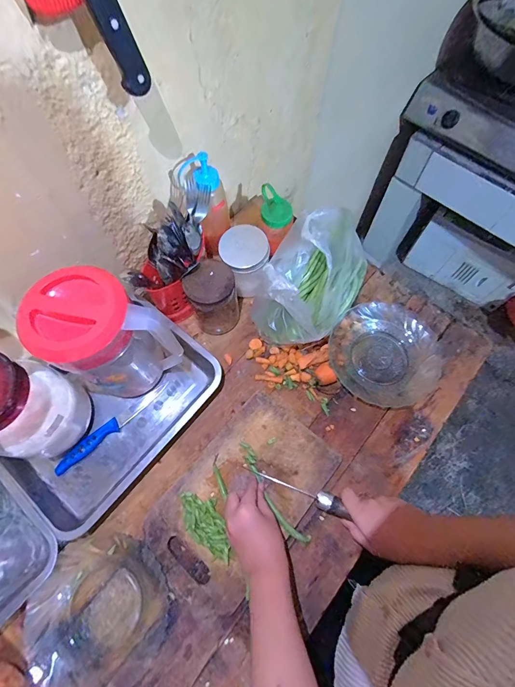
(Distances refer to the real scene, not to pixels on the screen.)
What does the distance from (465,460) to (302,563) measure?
1042mm

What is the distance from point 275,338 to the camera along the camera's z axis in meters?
0.585

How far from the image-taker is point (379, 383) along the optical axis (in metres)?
0.581

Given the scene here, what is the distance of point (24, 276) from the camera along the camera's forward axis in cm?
47.3

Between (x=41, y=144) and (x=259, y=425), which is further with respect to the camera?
(x=259, y=425)

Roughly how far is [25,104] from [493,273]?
1.579m

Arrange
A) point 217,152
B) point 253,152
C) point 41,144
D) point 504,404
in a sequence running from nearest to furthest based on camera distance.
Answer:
point 41,144, point 217,152, point 253,152, point 504,404

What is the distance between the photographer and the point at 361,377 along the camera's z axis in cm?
58.5

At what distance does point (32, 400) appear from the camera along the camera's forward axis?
1.665ft

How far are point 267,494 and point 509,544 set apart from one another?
29.7 centimetres

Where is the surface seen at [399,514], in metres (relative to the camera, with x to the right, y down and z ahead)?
(0.176, 0.212, 0.415)

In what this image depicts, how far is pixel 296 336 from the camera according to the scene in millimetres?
556

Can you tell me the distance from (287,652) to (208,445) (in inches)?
11.13

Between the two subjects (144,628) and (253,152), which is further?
(253,152)

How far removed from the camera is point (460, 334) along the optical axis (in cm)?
62.9

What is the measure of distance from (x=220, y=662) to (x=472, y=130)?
1.392 metres

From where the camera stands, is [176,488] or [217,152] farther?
[217,152]

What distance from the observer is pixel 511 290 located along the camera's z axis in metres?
1.372

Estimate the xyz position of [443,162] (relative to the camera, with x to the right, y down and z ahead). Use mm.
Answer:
(603, -585, 1082)

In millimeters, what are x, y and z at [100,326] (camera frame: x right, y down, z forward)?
(-182, -19, 387)

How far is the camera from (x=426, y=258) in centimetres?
148.9

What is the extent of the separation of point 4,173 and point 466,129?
1214mm

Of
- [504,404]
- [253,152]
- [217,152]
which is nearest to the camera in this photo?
[217,152]
